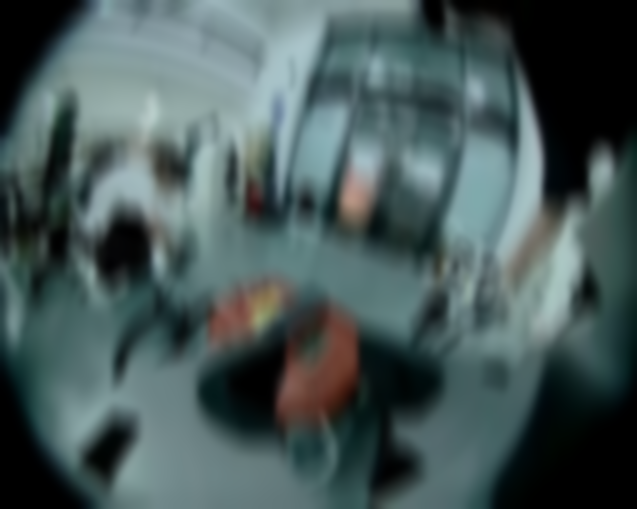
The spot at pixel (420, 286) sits 1.5 meters from the camera.
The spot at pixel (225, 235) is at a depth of 1.5 meters.
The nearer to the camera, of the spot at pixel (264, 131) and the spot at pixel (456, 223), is the spot at pixel (456, 223).
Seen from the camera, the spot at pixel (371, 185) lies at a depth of 2.1 meters.
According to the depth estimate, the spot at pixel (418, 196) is 1.8 meters from the camera.
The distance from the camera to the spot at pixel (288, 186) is 2.7 meters.
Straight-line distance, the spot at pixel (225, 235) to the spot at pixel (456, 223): 3.0 meters.
